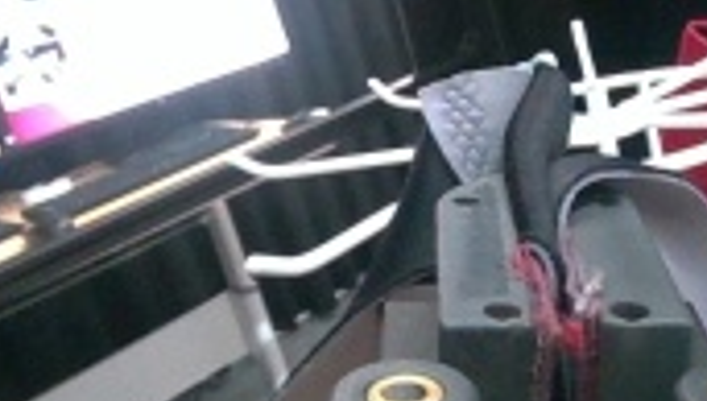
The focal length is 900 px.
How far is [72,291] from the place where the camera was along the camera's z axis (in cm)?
218.8

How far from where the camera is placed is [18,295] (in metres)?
1.166

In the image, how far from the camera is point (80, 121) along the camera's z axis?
1770mm

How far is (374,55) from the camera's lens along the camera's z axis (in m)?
2.850

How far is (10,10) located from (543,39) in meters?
0.983

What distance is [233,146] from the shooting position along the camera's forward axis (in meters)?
1.654

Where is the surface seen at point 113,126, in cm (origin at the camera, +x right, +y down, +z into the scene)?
(-48.7, -15.2, 191.1)

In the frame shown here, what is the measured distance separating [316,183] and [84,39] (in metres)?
1.083

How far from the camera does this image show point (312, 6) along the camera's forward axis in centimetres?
271.1

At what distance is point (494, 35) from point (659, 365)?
162.6 centimetres

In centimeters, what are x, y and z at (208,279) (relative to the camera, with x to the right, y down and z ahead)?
(-37.4, 20.9, 241.8)

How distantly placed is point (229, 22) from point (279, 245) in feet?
2.954

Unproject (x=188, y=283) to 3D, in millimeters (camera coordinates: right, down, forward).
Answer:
(-422, 217, 2387)

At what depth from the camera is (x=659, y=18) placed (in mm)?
1538

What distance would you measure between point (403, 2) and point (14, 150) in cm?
76.1

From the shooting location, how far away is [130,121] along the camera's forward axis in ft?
6.358

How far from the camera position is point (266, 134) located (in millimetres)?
1559
